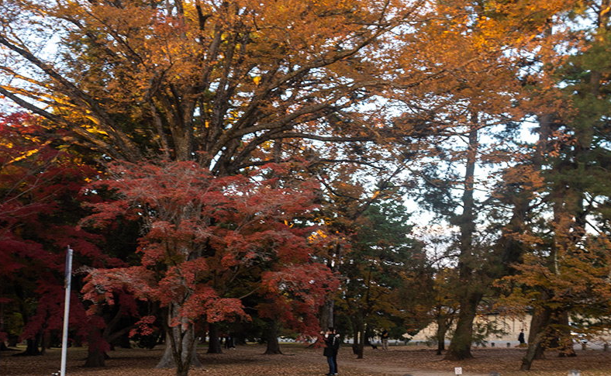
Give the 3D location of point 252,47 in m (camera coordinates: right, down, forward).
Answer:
(-1.35, -3.59, 17.12)

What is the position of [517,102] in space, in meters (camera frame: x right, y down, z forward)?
(6.65, -2.69, 21.19)

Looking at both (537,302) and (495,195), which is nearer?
(537,302)

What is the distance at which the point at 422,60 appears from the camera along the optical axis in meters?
16.0

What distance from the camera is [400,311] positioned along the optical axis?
27992mm

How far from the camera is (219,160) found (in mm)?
18907

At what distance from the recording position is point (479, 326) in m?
32.9

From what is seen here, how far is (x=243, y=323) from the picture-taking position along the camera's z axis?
3095 centimetres

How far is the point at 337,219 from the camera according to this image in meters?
22.2

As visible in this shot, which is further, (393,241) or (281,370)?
(393,241)

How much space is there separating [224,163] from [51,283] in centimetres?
628

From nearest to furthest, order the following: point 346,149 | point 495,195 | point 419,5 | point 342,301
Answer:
point 419,5, point 346,149, point 495,195, point 342,301

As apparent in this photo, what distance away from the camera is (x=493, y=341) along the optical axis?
52.3 m

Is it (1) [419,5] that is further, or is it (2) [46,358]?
(2) [46,358]

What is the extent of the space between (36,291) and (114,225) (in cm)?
310

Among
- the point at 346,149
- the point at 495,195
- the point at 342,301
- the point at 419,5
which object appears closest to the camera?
the point at 419,5

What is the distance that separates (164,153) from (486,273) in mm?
13403

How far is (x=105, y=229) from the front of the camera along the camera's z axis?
74.1ft

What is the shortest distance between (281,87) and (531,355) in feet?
38.2

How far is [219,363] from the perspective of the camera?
76.5ft

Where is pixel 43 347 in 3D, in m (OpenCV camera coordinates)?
(-12.28, 7.42, 32.31)

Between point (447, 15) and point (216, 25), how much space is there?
5804 mm

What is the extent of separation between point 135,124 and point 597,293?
584 inches
